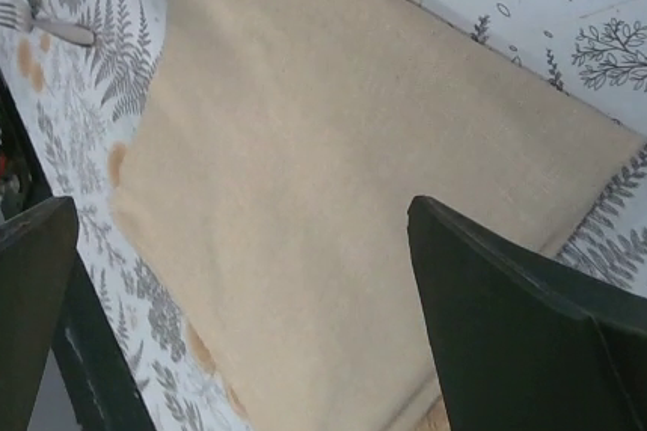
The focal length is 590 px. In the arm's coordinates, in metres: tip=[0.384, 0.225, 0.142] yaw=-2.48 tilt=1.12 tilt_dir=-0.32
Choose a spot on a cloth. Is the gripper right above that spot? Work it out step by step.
Cloth: pixel (314, 103)
Where the gripper would land: (482, 176)
Error right in the image ≈ -0.087 m
Error up in the image ≈ 0.030 m
Image right, in the arm's axes = (cos(yaw), sin(yaw)) = (cos(-2.48), sin(-2.48)) = (-0.789, -0.614)
Image up, in the arm's axes = (-sin(yaw), cos(yaw)) = (0.614, -0.789)
Move = error right × image right + error up × image up = -0.087 × (-0.789, -0.614) + 0.030 × (0.614, -0.789) = (0.087, 0.030) m
New position = tip + move = (0.384, 0.225) + (0.087, 0.030) = (0.471, 0.255) m
Length of the move = √(0.087² + 0.030²) = 0.092 m
Lined up (within 0.02 m)? 0.092 ≥ 0.02, so no
